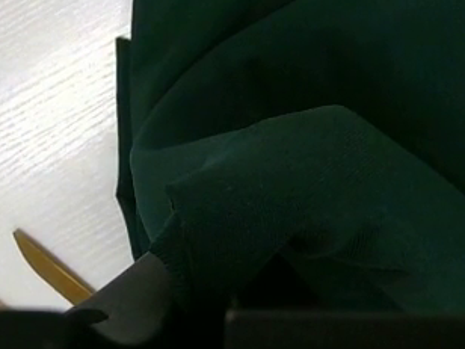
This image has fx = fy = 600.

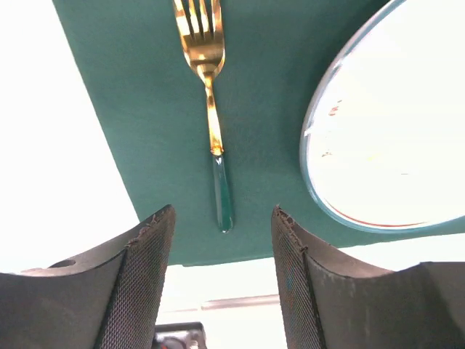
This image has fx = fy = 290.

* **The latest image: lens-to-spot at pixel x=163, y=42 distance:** 16.4 cm.
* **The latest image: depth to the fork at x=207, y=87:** 18.0 cm.
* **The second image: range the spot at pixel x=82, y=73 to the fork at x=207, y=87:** 7.6 cm.
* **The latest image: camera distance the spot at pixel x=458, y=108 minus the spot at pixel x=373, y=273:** 13.2 cm.
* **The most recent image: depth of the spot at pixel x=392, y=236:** 29.4 cm.
